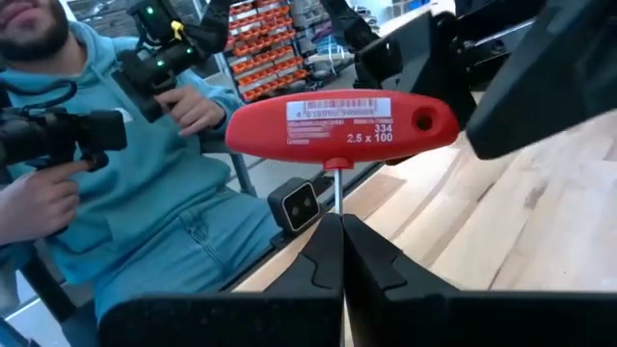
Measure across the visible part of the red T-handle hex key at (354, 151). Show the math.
True size ≈ 6.3 cm
Endpoints: (237, 151), (423, 151)
Size in pixels = 423 − 237 = 186 px
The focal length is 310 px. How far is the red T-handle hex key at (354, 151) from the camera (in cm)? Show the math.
Depth = focal length × true size ÷ size in pixels = 310 × 6.3 ÷ 186 = 10.5 cm
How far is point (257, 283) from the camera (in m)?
0.304
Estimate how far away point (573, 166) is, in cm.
33.3
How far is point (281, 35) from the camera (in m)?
3.133
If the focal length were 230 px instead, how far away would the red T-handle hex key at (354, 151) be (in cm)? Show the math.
Depth = focal length × true size ÷ size in pixels = 230 × 6.3 ÷ 186 = 7.8 cm
